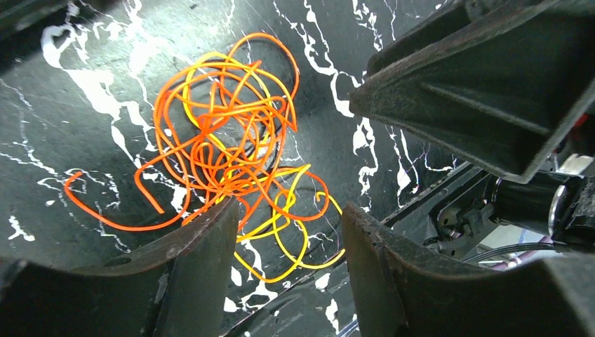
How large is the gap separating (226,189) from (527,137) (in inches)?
6.21

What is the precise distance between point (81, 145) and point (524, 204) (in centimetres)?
36.3

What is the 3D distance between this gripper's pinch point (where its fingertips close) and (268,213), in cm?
7.2

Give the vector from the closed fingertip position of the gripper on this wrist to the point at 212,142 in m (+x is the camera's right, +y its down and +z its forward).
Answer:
(-0.044, -0.035, 0.028)

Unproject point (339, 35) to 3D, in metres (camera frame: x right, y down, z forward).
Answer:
(0.035, -0.099, 0.219)

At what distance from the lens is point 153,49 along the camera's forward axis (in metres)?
0.170

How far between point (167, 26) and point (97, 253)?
0.450ft

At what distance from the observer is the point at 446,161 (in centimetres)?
29.1

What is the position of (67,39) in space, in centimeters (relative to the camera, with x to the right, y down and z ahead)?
(-11.5, -6.7, 15.3)

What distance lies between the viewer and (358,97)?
14.2cm

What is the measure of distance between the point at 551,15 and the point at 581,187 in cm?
24.7

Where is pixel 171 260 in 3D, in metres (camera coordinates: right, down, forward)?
(-0.030, 0.022, 0.075)

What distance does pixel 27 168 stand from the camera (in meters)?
0.155

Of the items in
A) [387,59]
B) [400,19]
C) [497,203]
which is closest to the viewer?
[387,59]

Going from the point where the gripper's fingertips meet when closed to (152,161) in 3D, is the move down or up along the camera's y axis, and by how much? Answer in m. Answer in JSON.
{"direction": "up", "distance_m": 0.023}

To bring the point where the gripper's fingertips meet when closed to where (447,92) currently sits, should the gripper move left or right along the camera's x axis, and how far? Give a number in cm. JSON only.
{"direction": "right", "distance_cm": 6.4}

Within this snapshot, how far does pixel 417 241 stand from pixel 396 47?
0.668 feet

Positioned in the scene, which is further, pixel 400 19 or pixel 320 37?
pixel 400 19

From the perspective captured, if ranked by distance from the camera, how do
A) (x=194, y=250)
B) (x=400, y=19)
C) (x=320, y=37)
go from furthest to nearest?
(x=400, y=19) > (x=320, y=37) > (x=194, y=250)

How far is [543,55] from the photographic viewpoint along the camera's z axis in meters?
0.098

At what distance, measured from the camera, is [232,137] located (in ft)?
0.650

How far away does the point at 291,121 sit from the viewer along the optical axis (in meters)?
0.213

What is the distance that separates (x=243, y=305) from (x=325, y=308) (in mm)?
76

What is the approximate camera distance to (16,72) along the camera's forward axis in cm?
14.7

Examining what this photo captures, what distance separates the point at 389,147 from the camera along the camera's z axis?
257 millimetres

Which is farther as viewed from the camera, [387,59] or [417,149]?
[417,149]

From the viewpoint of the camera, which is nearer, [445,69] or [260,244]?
[445,69]
